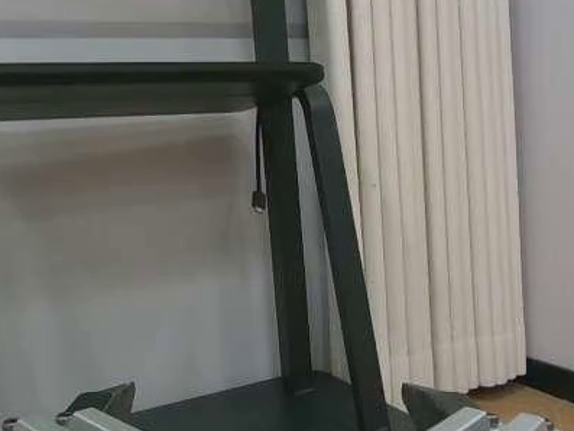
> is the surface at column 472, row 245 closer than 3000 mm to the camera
Yep
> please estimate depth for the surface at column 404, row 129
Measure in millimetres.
975 mm
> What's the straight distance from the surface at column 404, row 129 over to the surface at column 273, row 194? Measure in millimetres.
248 mm
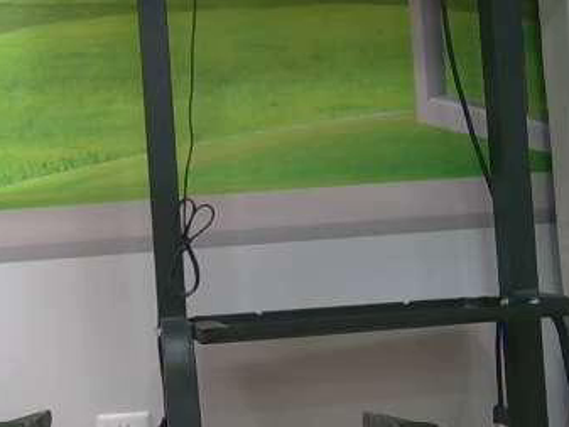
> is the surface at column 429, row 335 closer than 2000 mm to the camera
Yep
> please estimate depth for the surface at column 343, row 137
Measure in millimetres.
1112 mm
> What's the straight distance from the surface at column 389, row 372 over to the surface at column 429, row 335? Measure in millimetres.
89 mm
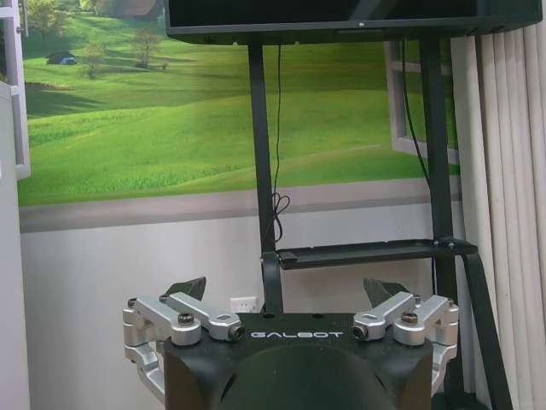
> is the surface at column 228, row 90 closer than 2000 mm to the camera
Yep
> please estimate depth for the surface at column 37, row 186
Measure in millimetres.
1046 mm
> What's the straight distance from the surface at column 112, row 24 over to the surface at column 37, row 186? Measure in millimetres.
565 mm
